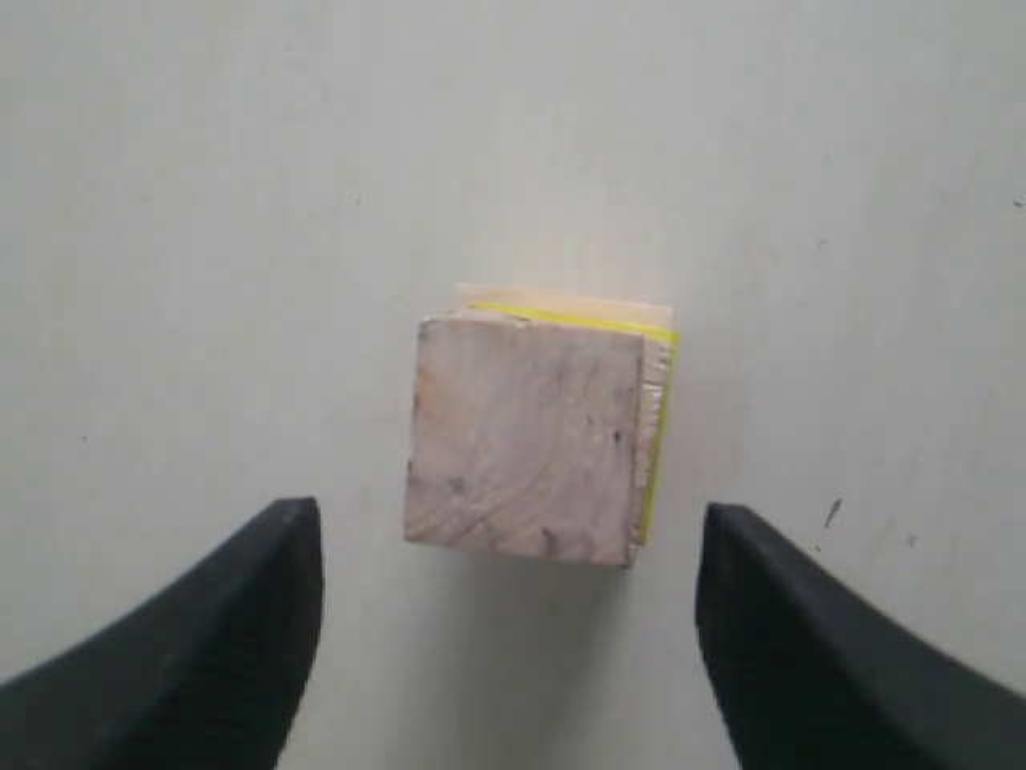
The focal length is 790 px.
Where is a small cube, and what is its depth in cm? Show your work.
Pixel: (525, 405)
Edge pixels: (519, 554), (537, 321)
Apparent size = sqrt((537 - 519)^2 + (554 - 321)^2) = 234 px
Actual size ≈ 4.0 cm
Distance from the camera = focal length * actual size / apparent size = 790 * 4.0 / 234 = 13.5 cm
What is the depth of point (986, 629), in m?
0.326
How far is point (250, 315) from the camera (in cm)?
39.0
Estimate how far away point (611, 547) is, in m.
0.130
